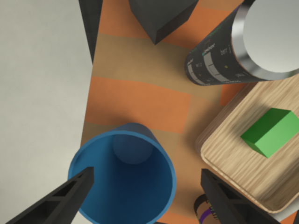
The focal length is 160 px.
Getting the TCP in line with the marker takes 20.0 centimetres to the right and 10.9 centimetres down.
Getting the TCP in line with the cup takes 2.8 centimetres to the left and 4.6 centimetres down.
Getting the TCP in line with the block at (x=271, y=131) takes 14.9 centimetres to the right and 1.4 centimetres up.
